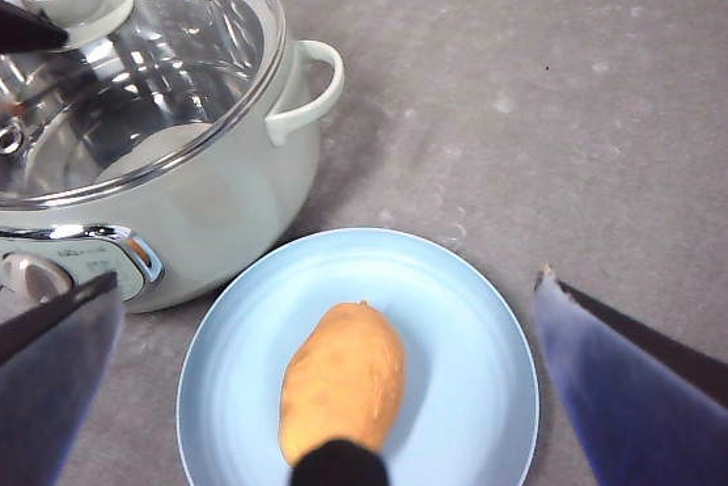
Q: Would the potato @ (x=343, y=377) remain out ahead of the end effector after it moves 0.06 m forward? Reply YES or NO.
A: YES
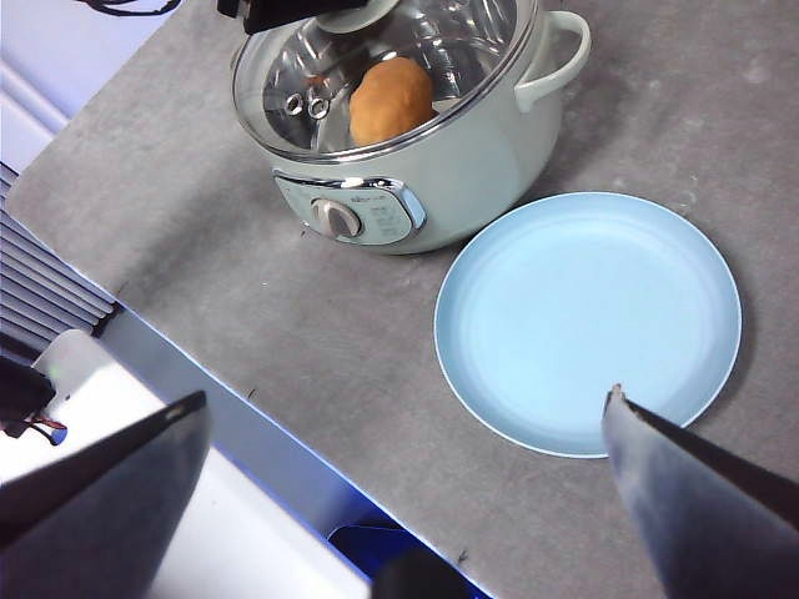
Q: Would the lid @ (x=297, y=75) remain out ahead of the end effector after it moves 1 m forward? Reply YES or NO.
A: NO
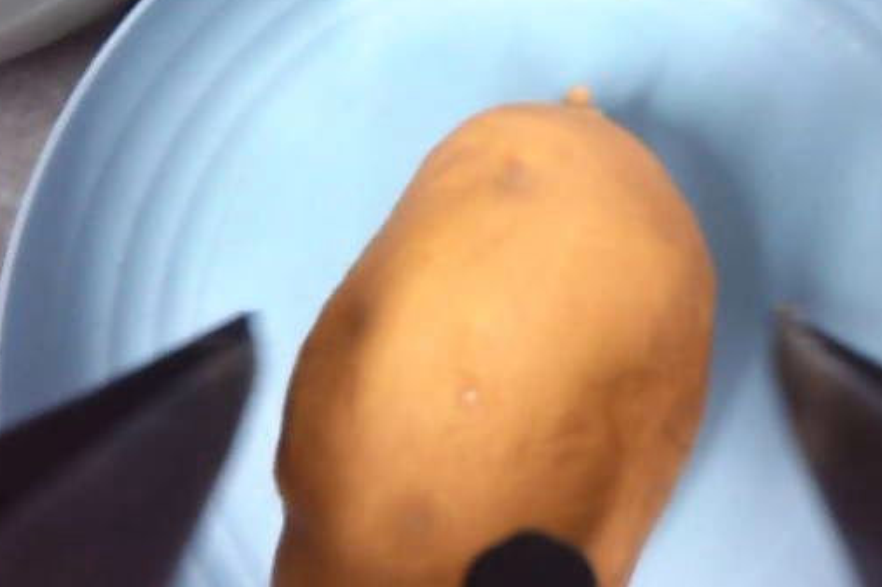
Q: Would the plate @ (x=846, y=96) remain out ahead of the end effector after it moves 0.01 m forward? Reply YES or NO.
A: YES
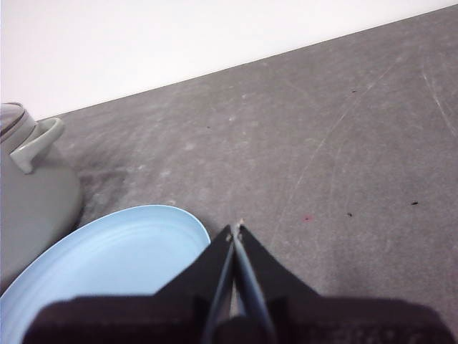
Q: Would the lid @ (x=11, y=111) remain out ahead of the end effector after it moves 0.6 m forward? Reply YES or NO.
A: NO
